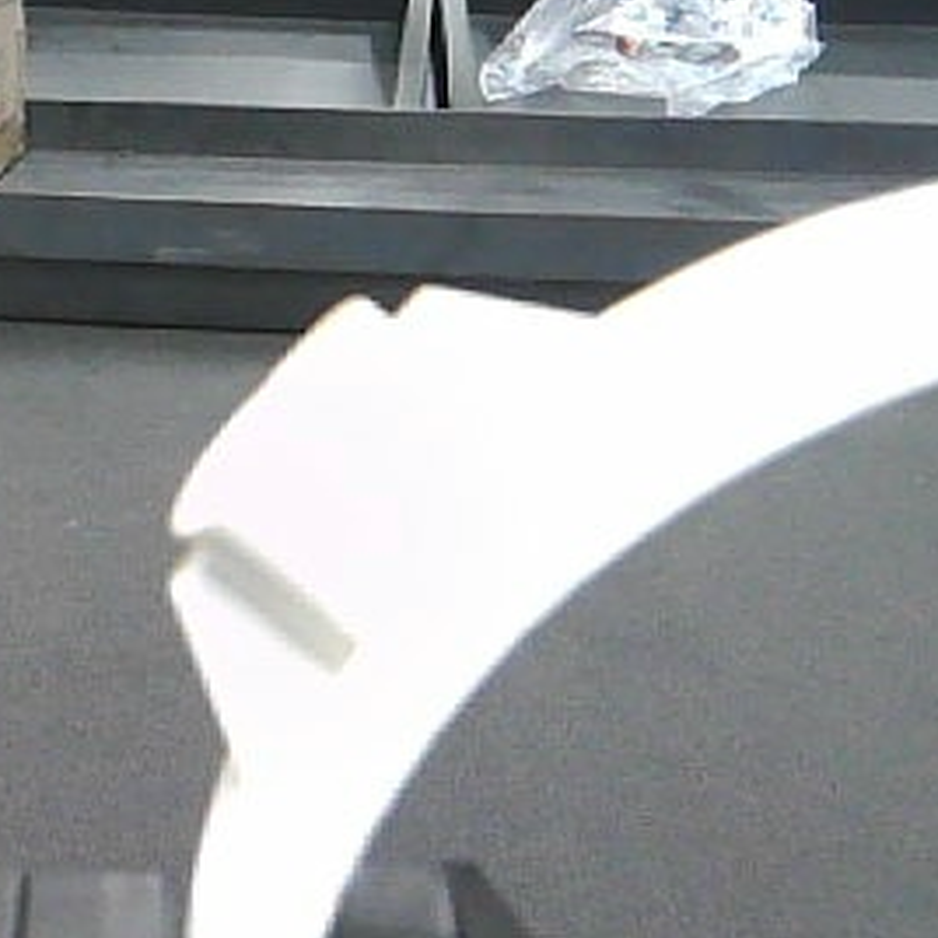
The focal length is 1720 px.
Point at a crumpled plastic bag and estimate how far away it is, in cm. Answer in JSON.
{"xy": [652, 26], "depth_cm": 162.6}
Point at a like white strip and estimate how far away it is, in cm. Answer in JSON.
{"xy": [796, 320], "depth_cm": 9.7}
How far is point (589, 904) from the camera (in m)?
0.587
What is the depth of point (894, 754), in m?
0.661
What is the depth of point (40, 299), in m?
0.976
